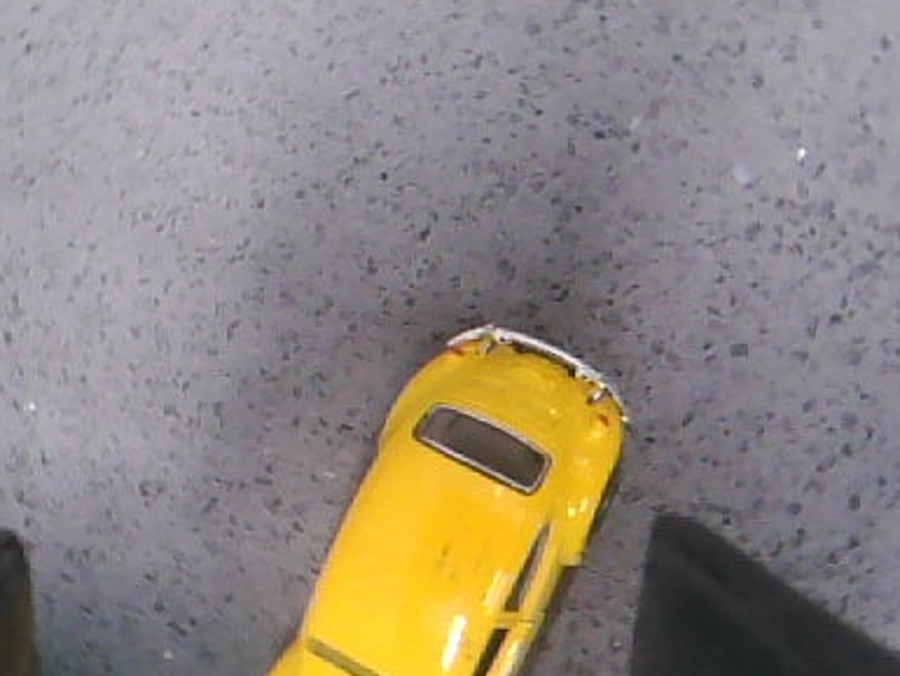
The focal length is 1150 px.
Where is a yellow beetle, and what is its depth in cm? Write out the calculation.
Pixel: (480, 497)
Opposite edges: (335, 541), (534, 634)
Span in the image = √((534 − 335)² + (634 − 541)²) = 220 px
Actual span ≈ 4.3 cm
Distance from the camera = focal length × actual span / span in the image = 1150 × 4.3 / 220 = 22.5 cm
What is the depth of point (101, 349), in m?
0.28
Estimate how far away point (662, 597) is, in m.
0.11
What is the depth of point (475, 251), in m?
0.25
